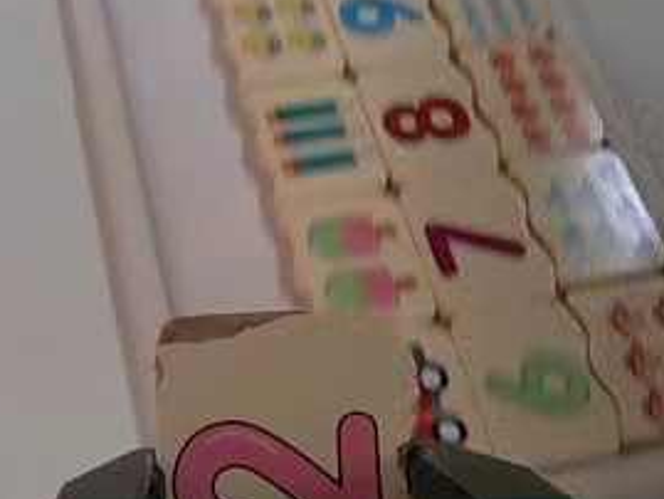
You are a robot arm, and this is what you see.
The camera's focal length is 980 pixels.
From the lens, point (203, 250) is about 21.7 centimetres away.
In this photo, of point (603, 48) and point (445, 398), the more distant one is point (603, 48).
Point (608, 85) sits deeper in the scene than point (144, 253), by 5.4 centimetres.
